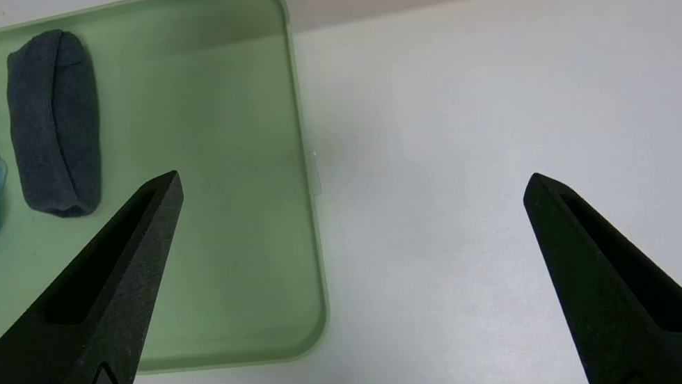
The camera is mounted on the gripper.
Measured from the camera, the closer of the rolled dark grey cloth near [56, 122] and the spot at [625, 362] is the spot at [625, 362].
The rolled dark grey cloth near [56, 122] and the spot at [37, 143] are 1.9 cm apart.
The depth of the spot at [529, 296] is 30.4 cm.
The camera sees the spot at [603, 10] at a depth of 30.9 cm.
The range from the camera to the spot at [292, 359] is 31.3 cm.
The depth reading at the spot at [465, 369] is 30.6 cm.
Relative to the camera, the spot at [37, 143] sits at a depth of 28.1 cm.
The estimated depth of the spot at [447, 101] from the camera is 31.4 cm.
